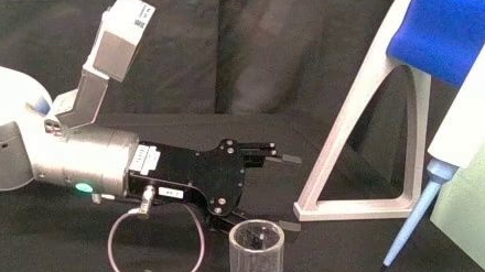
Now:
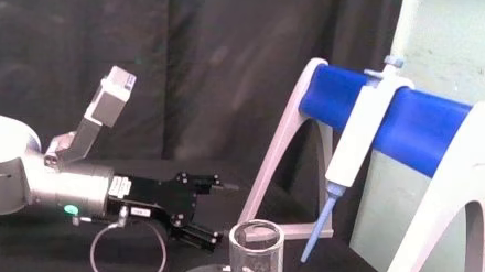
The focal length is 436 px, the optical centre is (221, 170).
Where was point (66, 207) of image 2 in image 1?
[78, 185]
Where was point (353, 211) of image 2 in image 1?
hidden
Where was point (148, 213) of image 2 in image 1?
[180, 194]
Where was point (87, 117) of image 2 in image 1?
[88, 68]
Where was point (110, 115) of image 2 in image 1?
[117, 64]
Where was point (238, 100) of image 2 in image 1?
[305, 42]
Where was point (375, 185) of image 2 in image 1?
hidden
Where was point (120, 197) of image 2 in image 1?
[145, 174]
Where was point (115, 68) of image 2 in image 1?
out of view
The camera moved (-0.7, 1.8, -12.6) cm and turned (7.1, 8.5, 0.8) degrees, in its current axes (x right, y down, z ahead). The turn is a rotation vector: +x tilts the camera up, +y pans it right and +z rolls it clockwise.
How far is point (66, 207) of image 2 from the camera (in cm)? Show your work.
In image 1: (78, 185)
Lens distortion: small
With the camera's turn undone = (78, 185) rotated by (-7.1, -8.5, -0.8) degrees = (0, 245)
Parallax in x = 0 − 66 = -66 px
Pixels from centre = 0 − 221 = -221 px
Depth = (focal length × move right − pixels from centre × move ahead) / parallax = (436 × (-0.7) − (-221) × (-12.6)) / (-66) = (-305.2 − 2784.6) / (-66) = -3089.8 / (-66) = 46.8 cm
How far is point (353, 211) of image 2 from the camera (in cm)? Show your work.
In image 1: hidden, so can't triangulate
Depth by eye ≈ 108.8 cm
